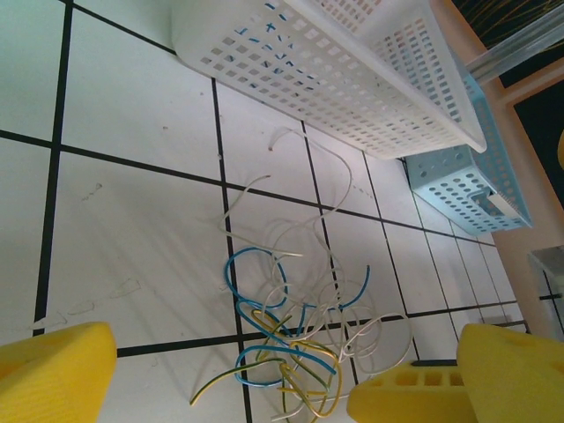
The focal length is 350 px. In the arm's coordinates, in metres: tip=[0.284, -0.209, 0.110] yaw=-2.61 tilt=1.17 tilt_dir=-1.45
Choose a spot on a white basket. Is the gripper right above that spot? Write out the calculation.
White basket: at (352, 79)
Spot straight below the gripper: (131, 372)
Offset right in the image ≈ 0.082 m
Offset up in the image ≈ 0.192 m
Image right, in the arm's axes = (cos(yaw), sin(yaw)) = (cos(-2.61), sin(-2.61)) = (-0.862, -0.507)
Image up, in the arm's axes = (-sin(yaw), cos(yaw)) = (0.507, -0.862)
Move = offset right · image right + offset up · image up = 0.082 · (-0.862, -0.507) + 0.192 · (0.507, -0.862) = (0.027, -0.207) m
New position = tip + move = (0.284, -0.209) + (0.027, -0.207) = (0.311, -0.416) m
Distance to move = √(0.027² + (-0.207)²) = 0.209 m
Lined up (within 0.02 m)? 0.209 ≥ 0.02, so no
